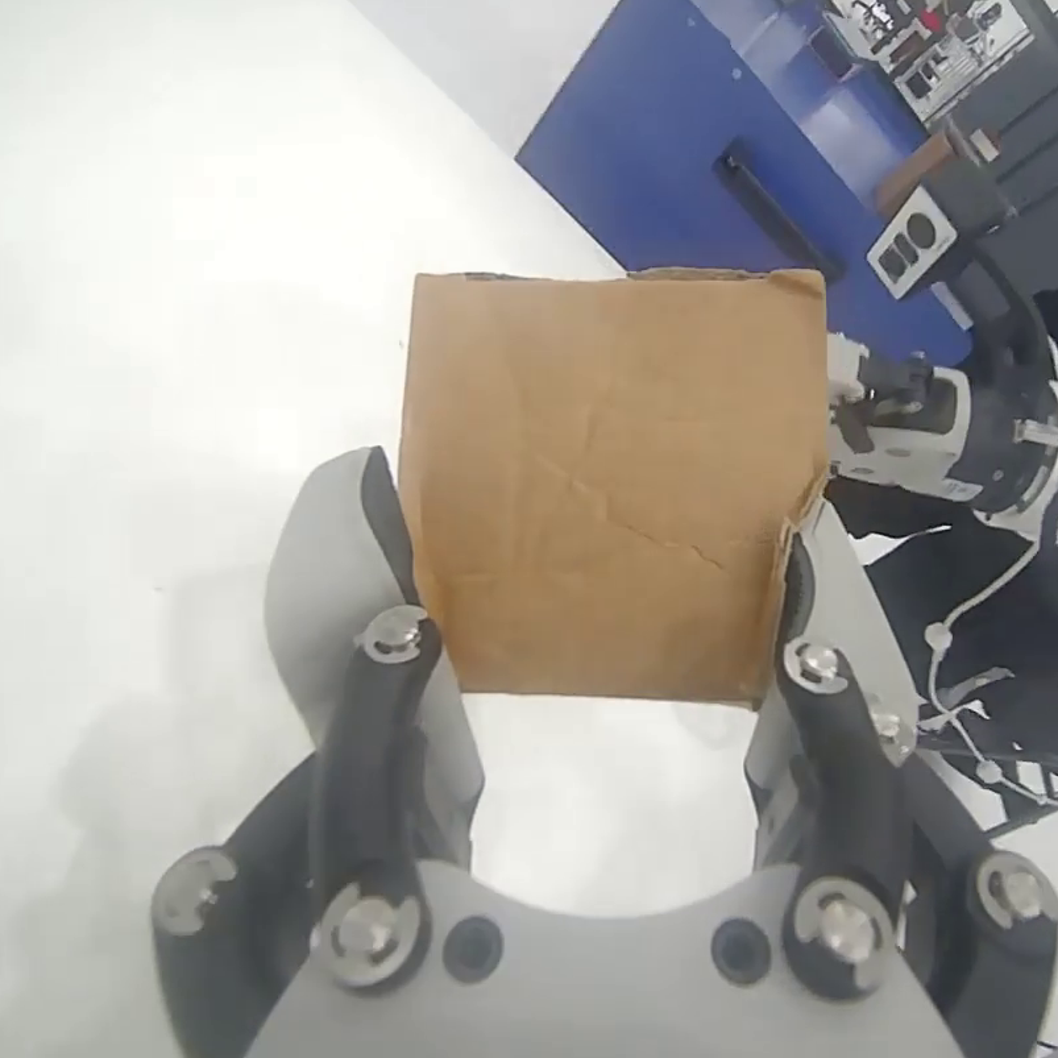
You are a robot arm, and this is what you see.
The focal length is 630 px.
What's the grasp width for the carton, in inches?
3.1 inches
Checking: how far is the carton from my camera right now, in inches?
4.6 inches
